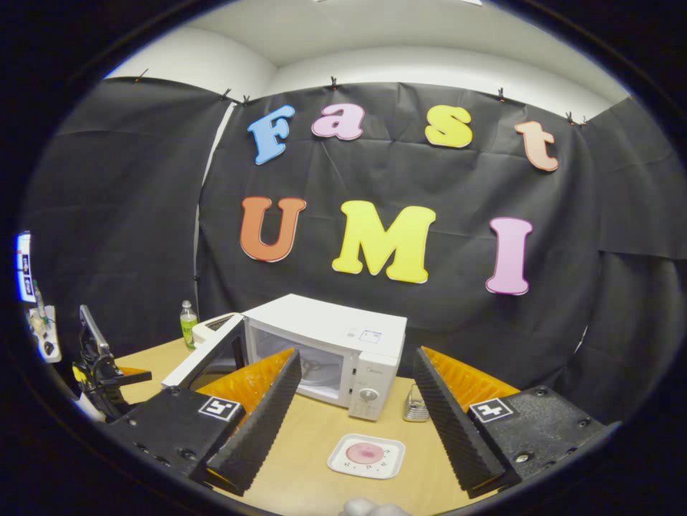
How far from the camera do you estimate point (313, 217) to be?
914 mm

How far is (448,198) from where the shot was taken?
2.520 ft

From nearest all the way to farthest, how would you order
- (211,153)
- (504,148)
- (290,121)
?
(504,148)
(290,121)
(211,153)

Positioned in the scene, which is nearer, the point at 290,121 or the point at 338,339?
the point at 338,339

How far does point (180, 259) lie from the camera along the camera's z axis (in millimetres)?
1010

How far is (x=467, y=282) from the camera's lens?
745 mm

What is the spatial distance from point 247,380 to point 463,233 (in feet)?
2.735

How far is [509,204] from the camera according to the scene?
0.684 metres

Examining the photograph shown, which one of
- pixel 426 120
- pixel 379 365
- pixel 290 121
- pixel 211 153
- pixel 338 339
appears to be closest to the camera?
pixel 379 365

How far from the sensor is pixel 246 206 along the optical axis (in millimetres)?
996

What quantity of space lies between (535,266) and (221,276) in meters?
1.439

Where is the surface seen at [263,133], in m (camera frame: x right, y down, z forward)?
(-0.419, -0.729, 0.974)

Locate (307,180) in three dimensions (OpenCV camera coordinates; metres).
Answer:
(-0.156, -0.373, 0.923)

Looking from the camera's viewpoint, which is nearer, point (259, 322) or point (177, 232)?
point (259, 322)

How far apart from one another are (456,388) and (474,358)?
34.47 inches

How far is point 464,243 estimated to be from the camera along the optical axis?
29.53 inches

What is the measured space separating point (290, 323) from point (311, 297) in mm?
370

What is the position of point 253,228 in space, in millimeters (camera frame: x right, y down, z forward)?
(-411, -155, 986)

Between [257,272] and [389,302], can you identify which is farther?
[257,272]

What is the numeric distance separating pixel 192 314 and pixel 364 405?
2.180 feet

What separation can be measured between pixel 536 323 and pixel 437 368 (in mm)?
902

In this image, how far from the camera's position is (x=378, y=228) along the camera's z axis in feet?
2.763

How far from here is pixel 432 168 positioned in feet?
2.560
